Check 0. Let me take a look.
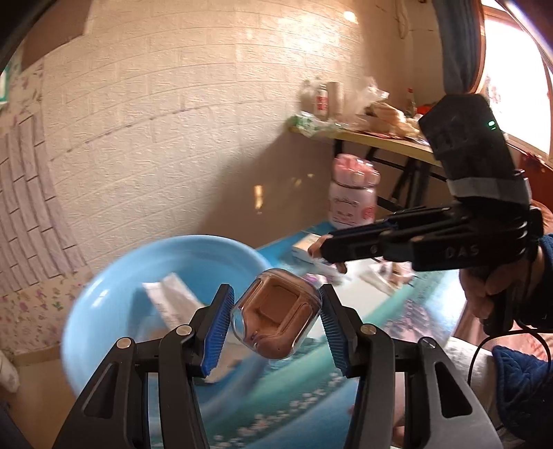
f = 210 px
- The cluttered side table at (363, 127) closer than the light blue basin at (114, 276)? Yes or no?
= No.
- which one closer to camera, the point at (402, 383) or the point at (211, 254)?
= point at (402, 383)
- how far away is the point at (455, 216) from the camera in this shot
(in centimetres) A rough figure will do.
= 12
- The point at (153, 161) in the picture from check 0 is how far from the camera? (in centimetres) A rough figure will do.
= 56
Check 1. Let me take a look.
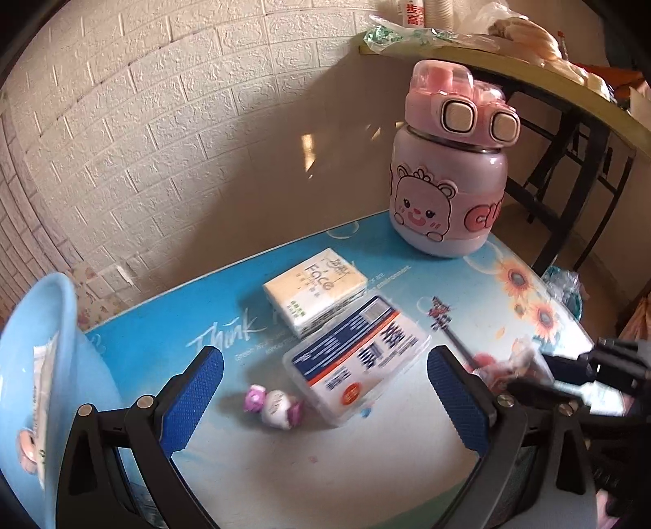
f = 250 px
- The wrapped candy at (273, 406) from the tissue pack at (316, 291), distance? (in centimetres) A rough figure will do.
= 8
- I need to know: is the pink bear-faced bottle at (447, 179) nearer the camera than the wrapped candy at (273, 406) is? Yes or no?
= No.
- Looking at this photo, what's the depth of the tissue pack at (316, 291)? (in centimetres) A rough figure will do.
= 17
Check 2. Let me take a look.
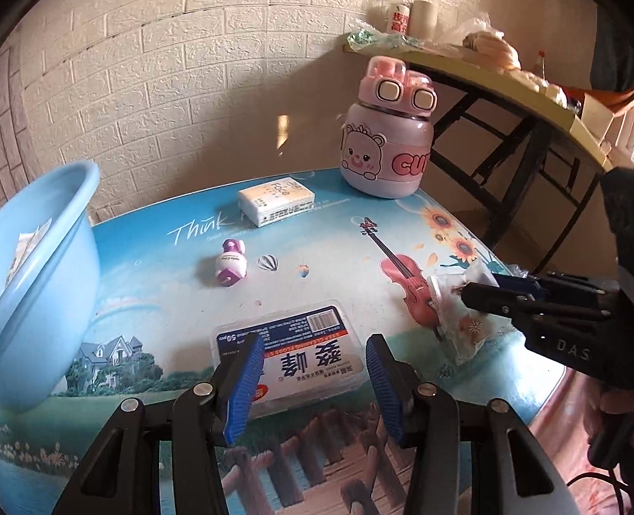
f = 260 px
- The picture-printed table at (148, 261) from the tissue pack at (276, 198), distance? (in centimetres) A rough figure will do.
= 13
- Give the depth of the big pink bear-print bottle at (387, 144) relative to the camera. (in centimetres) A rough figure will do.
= 24
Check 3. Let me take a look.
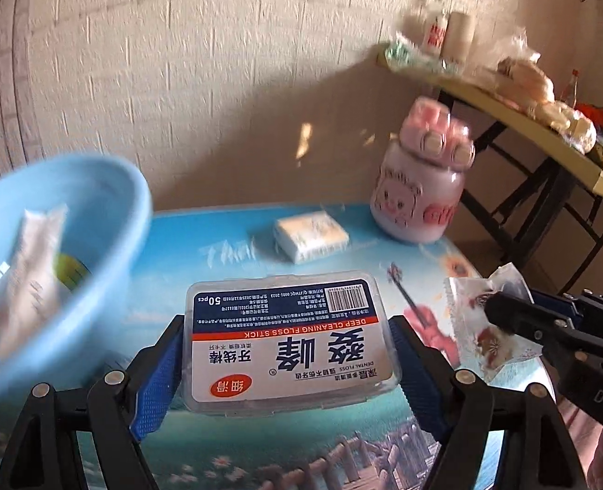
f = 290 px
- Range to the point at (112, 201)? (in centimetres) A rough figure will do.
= 20
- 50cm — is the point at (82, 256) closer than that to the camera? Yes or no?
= Yes.
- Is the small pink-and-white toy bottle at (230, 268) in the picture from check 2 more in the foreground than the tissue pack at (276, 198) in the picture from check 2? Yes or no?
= Yes.
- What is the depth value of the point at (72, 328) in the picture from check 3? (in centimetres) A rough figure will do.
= 9
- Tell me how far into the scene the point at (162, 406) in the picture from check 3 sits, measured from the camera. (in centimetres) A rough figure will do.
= 7
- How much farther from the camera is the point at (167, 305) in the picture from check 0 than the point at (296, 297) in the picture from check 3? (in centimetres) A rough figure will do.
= 11
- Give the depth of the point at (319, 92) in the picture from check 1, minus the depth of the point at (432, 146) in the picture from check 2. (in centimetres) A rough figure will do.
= -14
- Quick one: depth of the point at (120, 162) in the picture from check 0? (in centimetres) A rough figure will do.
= 50
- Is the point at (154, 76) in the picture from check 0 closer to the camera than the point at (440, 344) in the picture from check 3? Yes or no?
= No.
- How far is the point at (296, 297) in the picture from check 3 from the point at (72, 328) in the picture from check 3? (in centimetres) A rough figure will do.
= 10
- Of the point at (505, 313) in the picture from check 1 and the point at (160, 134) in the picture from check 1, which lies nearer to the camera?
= point at (505, 313) in the picture from check 1
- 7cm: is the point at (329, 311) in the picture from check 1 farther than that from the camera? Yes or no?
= Yes.
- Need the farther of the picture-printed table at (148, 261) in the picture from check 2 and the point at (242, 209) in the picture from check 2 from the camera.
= point at (242, 209) in the picture from check 2
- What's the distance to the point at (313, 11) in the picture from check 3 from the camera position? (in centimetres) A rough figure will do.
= 48
